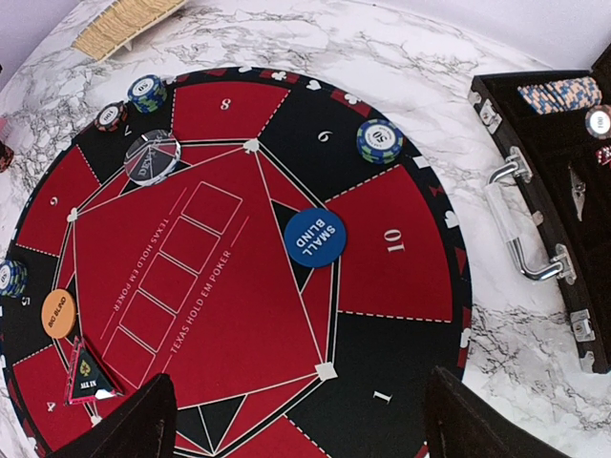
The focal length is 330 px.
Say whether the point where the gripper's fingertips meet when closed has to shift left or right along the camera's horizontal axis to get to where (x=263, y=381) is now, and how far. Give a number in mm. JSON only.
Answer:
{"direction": "left", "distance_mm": 26}

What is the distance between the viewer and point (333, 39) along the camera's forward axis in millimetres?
347

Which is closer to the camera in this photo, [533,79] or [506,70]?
[533,79]

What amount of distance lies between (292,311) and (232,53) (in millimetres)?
302

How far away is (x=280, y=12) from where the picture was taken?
14.90 inches

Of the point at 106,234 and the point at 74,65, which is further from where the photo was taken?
the point at 74,65

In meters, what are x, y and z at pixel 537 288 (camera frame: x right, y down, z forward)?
(0.204, 0.053, 0.226)

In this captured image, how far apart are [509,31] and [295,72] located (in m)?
0.299

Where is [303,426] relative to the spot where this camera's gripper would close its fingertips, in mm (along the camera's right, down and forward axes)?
(3, 92, 114)

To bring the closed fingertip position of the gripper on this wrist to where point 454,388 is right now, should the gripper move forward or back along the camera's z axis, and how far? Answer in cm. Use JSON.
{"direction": "back", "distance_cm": 1.7}

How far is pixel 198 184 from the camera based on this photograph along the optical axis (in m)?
0.287

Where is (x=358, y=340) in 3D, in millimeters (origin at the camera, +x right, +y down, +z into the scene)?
(44, 82, 227)

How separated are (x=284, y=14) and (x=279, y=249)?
1.054 feet

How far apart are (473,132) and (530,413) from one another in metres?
0.262

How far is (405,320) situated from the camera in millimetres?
229

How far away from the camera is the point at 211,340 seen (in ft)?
0.776

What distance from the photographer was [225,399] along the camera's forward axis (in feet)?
0.720

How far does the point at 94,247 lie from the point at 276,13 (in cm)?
36.3

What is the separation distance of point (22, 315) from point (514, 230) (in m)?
0.481

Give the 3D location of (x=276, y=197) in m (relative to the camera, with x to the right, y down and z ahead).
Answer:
(-0.018, -0.025, 0.275)

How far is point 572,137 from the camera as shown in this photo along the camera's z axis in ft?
0.838

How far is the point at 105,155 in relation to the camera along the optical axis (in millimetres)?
315

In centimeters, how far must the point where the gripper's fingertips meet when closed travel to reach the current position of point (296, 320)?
14.4

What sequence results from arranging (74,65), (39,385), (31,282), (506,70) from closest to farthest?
1. (39,385)
2. (31,282)
3. (506,70)
4. (74,65)

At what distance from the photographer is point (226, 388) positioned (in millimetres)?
222

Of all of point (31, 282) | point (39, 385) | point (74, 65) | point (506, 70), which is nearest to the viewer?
point (39, 385)

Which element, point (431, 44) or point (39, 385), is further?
point (431, 44)
